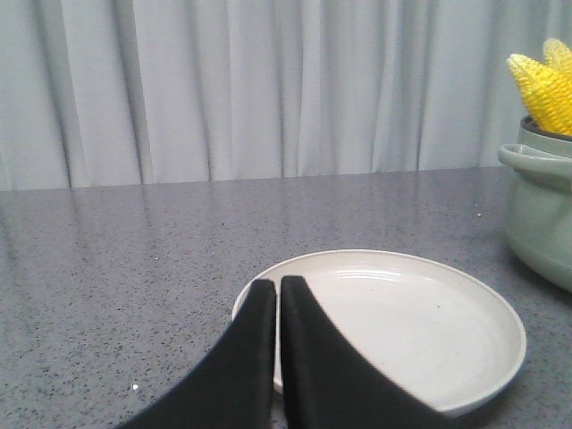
Input: What's the offset between my fingertips and the pale plate, per axis of my own frame?
Output: For the jaws to reach the pale plate, they need to travel 11.8 cm to the right, 13.8 cm down and 16.8 cm forward.
Input: Is the corn at (545,87) at a distance of less than 20 cm from the tips of the gripper fingers? Answer yes or no.
Output: no
